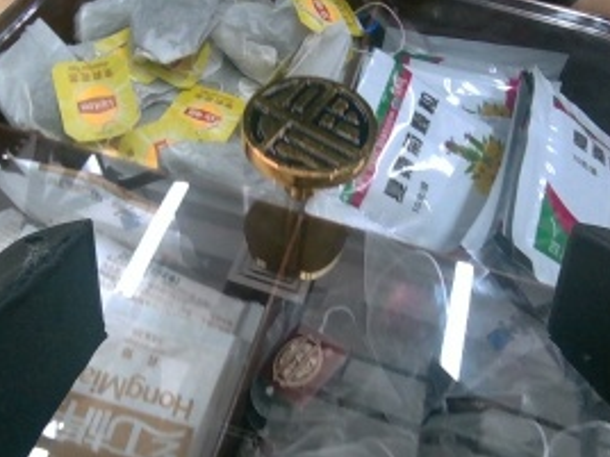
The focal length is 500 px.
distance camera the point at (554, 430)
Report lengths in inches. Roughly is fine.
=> 5 in from the camera.
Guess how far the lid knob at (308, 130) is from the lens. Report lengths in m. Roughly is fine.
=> Close to 0.12 m.
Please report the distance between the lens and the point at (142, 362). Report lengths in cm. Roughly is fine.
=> It's about 14 cm away.
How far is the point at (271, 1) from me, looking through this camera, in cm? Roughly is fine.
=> I'd estimate 23 cm.
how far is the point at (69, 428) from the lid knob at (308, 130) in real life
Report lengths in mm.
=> I get 101 mm.
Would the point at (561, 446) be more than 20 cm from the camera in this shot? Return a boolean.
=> False
